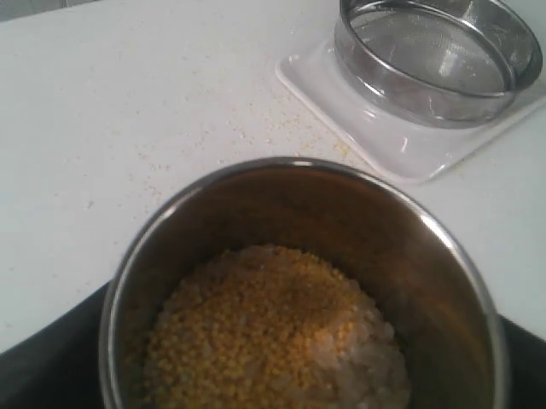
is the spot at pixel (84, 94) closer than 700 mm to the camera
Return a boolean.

True

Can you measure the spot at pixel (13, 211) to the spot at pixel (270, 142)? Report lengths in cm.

20.4 cm.

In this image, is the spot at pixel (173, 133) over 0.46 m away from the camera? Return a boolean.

False

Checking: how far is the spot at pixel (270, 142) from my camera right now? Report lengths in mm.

373 mm.

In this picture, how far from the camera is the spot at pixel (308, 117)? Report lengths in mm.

399 mm.

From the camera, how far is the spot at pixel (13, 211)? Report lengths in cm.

30.3 cm.

